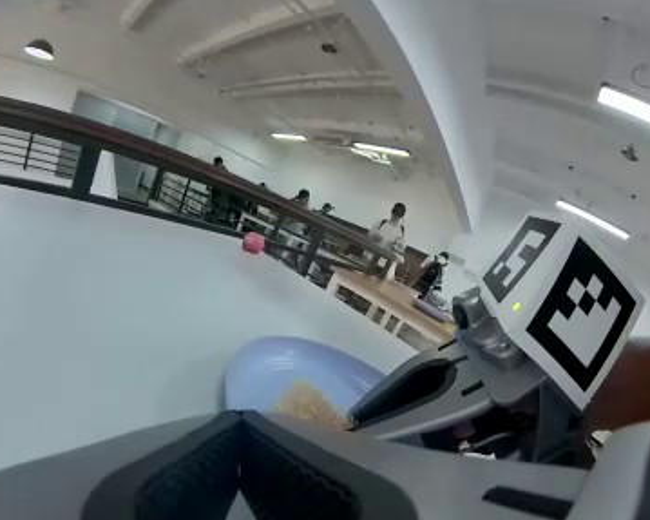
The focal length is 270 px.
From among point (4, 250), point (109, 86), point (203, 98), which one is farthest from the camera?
point (203, 98)

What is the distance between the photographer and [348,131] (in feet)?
17.944

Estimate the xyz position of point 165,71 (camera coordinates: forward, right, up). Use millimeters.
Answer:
(4393, -2965, 4016)

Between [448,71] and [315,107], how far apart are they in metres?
3.765

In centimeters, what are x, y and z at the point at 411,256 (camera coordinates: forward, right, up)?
(543.4, 166.4, 7.5)

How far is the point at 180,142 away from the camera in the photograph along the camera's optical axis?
5188mm

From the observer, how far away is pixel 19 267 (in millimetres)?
189

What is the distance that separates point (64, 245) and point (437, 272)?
5.154 metres

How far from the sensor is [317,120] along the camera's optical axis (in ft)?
18.679

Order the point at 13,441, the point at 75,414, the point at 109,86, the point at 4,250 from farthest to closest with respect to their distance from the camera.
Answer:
1. the point at 109,86
2. the point at 4,250
3. the point at 75,414
4. the point at 13,441

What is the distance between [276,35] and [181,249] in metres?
4.547

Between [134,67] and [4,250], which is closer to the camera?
[4,250]

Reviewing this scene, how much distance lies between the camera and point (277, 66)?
174.30 inches

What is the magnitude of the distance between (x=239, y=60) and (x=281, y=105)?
143.3cm

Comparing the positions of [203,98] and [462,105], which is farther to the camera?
[203,98]

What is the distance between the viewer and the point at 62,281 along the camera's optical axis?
221 mm

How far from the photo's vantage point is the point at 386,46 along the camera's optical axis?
1519 millimetres

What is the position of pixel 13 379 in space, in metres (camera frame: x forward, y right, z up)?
(0.093, -0.197, -0.080)

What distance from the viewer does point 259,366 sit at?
0.873 ft

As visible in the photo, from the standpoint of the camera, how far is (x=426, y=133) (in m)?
2.460

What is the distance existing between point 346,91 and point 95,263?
510.0 cm

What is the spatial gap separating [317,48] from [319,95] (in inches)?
49.59
